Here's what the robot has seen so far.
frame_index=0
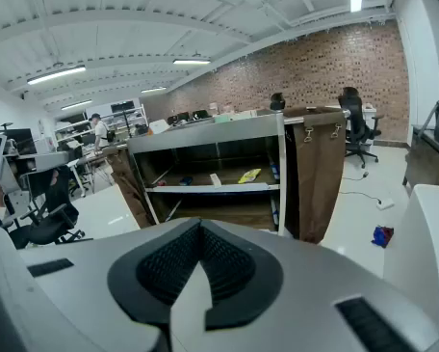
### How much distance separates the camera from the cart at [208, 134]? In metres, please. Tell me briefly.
I'd say 0.56 meters.

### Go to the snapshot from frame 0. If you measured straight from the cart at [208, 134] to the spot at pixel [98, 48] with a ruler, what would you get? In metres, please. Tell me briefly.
Just about 3.39 meters.

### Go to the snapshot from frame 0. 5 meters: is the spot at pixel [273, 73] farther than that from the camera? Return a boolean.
false

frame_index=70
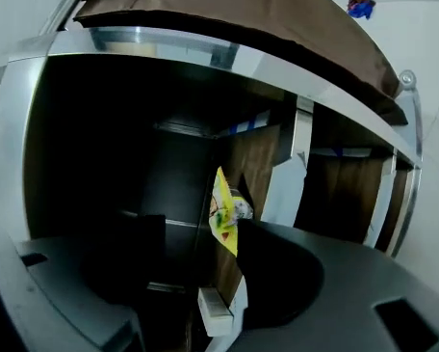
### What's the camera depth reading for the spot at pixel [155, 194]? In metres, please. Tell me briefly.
Approximately 0.53 meters.

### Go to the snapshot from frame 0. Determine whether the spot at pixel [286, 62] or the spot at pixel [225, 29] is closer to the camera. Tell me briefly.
The nearer one is the spot at pixel [225, 29].

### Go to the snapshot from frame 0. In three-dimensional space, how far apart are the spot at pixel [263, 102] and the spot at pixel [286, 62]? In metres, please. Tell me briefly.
Roughly 1.20 meters in a straight line.

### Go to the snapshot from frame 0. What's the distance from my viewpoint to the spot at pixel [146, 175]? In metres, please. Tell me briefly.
It's about 0.81 meters away.

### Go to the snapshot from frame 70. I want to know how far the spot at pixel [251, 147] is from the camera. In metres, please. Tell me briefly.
I'd estimate 0.22 meters.

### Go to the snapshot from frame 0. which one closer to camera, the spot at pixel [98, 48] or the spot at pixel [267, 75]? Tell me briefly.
The closer one is the spot at pixel [98, 48].

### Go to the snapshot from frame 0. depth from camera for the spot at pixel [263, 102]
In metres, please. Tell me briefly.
It's about 3.61 meters away.

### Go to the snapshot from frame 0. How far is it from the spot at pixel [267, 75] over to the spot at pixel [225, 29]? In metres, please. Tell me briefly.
Approximately 1.58 meters.

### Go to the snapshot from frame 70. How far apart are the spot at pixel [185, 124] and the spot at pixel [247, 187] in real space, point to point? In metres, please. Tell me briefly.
0.35 meters or so.

